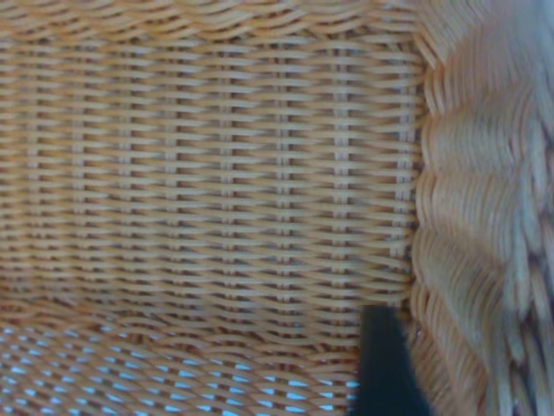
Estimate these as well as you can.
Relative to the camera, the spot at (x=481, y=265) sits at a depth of 13.4 cm.
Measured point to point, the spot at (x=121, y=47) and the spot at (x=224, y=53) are 4.6 cm apart.
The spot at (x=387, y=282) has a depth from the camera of 20.7 cm.
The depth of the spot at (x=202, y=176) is 22.3 cm.
